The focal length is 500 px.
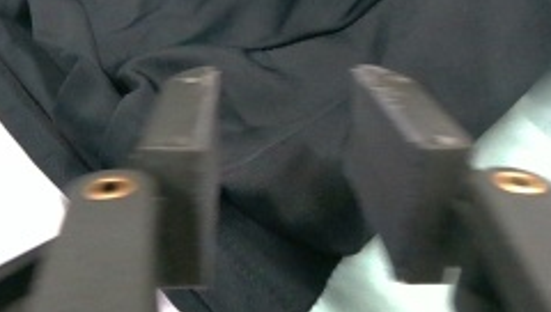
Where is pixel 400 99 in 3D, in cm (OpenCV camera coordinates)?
(2.1, -1.0, 8.7)

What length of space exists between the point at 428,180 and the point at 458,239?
0.010 meters

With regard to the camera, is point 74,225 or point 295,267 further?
point 295,267

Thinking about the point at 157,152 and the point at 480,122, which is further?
the point at 480,122

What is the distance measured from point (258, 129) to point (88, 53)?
69 millimetres

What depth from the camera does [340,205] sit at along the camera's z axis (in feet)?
0.410

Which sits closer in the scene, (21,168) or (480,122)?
(480,122)

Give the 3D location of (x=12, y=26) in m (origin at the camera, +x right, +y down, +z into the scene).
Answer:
(-0.106, -0.052, 0.192)

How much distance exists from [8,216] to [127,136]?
0.162 ft

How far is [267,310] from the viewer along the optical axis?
121 mm

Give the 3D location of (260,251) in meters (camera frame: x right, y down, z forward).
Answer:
(-0.004, 0.025, 0.133)

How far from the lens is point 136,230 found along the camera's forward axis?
0.064 meters

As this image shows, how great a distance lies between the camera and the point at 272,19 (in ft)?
0.534

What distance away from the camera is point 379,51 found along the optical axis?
14.5 centimetres

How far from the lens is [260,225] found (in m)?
0.135

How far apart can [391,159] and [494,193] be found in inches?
0.68

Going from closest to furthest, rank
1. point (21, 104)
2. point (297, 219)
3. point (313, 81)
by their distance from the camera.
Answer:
1. point (297, 219)
2. point (313, 81)
3. point (21, 104)

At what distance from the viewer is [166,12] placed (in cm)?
17.6

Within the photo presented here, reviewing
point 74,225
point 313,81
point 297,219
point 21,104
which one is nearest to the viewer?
point 74,225

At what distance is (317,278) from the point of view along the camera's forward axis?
13.0 cm

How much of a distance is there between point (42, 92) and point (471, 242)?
151mm

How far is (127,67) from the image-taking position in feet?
0.512
